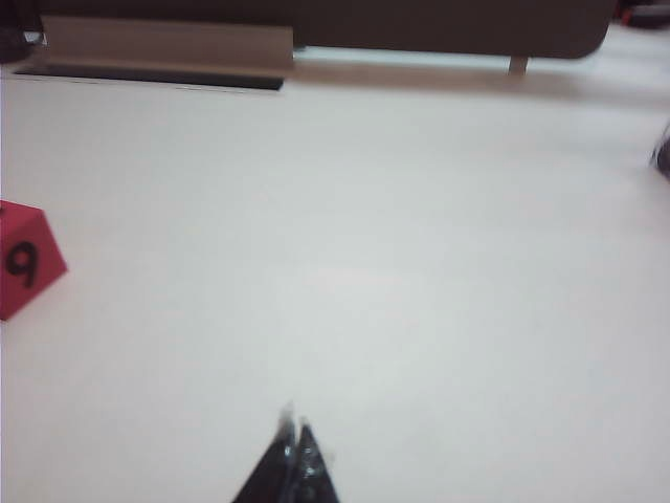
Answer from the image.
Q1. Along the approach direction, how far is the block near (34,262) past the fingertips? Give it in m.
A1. 0.185 m along the approach axis.

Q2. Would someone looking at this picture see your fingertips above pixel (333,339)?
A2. No.

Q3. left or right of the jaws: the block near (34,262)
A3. Pretty sure it's left.

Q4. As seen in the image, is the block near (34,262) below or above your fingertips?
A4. The block near (34,262) appears above the fingertips in the image.

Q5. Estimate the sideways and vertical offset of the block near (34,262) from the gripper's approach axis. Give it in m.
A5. The gripper should go 0.187 m to the left and 0.081 m down.

